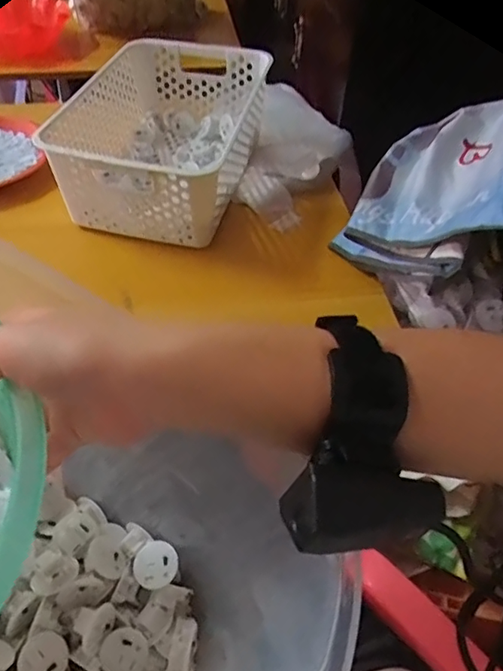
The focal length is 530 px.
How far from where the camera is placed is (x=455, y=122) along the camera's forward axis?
1.857ft

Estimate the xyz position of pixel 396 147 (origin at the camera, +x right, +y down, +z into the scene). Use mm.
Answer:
(161, -208, 585)

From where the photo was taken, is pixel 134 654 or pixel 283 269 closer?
pixel 134 654

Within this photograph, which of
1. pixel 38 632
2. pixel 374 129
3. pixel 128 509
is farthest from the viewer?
pixel 374 129

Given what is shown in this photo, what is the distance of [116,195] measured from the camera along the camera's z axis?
1.887 ft

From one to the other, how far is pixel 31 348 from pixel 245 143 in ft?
1.819

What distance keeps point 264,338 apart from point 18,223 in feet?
1.711

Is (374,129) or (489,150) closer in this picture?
(489,150)

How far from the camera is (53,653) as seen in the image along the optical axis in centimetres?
36.1

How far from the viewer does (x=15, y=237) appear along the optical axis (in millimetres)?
650

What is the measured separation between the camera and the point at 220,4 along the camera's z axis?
4.756ft

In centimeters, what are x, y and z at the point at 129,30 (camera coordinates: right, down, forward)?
(-27.7, -69.3, 120.0)

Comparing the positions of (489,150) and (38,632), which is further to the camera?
(489,150)

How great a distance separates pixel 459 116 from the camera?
0.570m

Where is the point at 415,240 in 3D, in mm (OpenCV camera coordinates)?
(167, -97, 539)

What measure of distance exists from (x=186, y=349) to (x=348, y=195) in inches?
24.93

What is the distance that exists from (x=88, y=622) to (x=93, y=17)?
48.88 inches

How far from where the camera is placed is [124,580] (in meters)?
0.393

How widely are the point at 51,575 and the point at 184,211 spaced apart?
37.2cm

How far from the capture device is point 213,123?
777 millimetres

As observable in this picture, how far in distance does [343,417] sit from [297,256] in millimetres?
396

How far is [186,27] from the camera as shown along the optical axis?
1.191m

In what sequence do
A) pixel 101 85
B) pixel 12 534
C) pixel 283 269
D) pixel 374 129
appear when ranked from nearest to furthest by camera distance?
pixel 12 534, pixel 283 269, pixel 101 85, pixel 374 129
